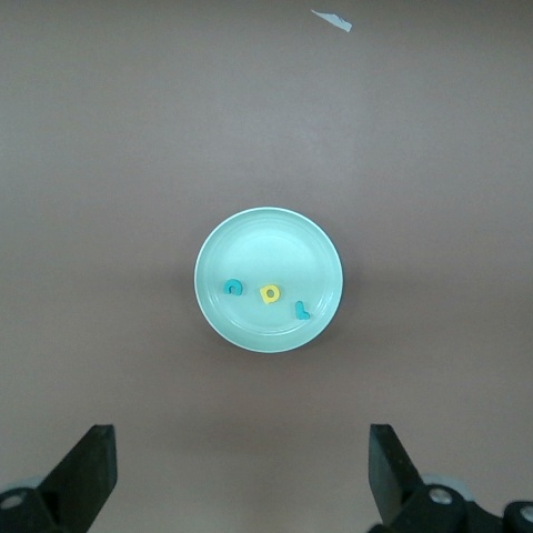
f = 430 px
> What's the planar correction from the current tool axis to the green plate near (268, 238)? (in millimetres) Just the number. Count left and up as positive.
-6, 70
> How far is it, along the gripper's heading, from the fingertips to the green plate? (in millimetres) Just the number.
426
